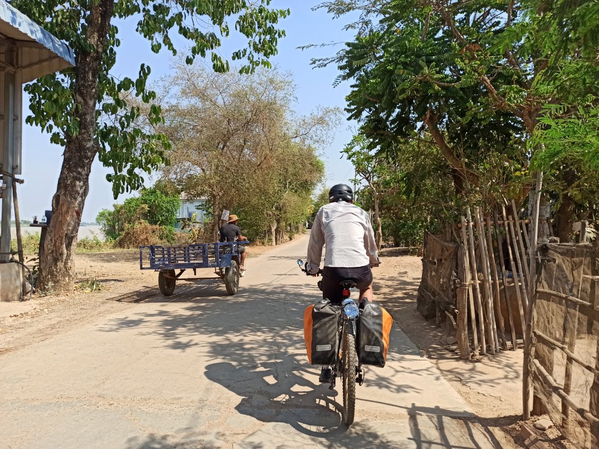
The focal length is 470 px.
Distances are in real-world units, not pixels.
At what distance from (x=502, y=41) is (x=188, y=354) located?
184 inches

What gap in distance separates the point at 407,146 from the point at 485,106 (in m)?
4.23

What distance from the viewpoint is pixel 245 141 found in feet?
66.8

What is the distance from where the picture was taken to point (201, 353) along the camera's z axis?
18.7ft

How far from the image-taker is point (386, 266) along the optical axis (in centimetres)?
1694

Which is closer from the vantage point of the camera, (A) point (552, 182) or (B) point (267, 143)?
(A) point (552, 182)

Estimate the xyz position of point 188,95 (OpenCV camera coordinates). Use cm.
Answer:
(-475, -554, 1995)

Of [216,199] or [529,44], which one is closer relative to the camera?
[529,44]

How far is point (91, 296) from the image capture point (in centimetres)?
1023

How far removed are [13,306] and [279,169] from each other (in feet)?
50.7

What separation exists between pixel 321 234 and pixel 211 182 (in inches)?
619

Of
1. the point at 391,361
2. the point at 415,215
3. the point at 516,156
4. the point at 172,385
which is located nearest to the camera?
the point at 172,385

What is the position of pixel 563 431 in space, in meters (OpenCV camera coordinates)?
(1.77, 1.39, 3.12)

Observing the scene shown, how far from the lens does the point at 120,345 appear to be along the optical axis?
6156 millimetres

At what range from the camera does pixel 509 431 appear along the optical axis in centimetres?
364

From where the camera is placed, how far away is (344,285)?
4133mm

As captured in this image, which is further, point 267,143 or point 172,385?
point 267,143

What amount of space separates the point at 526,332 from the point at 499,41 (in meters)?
2.37

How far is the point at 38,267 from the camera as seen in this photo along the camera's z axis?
10312 millimetres

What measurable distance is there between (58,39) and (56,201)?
337 cm

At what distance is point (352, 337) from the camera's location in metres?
3.79

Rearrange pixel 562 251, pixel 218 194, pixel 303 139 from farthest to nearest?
pixel 303 139 → pixel 218 194 → pixel 562 251

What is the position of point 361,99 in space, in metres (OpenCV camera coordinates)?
(0.99, -2.01, 7.47)
